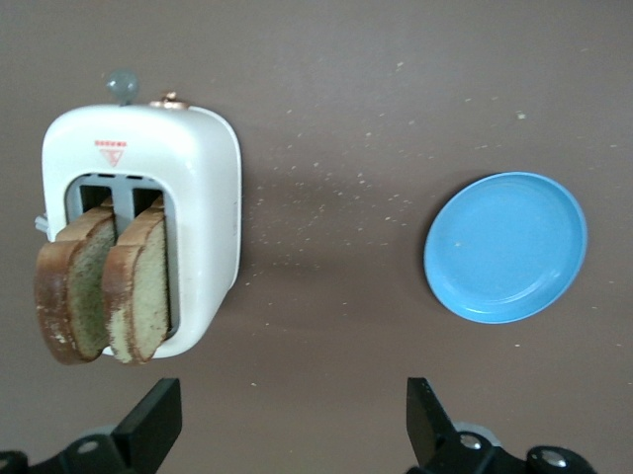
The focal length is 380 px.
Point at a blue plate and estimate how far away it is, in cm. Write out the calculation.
Position in the image: (504, 251)
Endpoints: (447, 306), (565, 188)
Span in pixels = sqrt((565 - 447)^2 + (306 - 188)^2) = 167 px
Actual span ≈ 19.7 cm
Distance from the camera = focal length * actual span / span in pixels = 380 * 19.7 / 167 = 44.8 cm
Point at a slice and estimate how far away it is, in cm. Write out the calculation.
Position in the image: (69, 269)
Endpoints: (67, 363), (77, 219)
Span in pixels = sqrt((77 - 67)^2 + (363 - 219)^2) = 144 px
Actual span ≈ 10.4 cm
Distance from the camera = focal length * actual span / span in pixels = 380 * 10.4 / 144 = 27.4 cm
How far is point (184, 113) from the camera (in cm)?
34.4
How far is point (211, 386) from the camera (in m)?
0.550
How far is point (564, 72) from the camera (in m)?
0.427
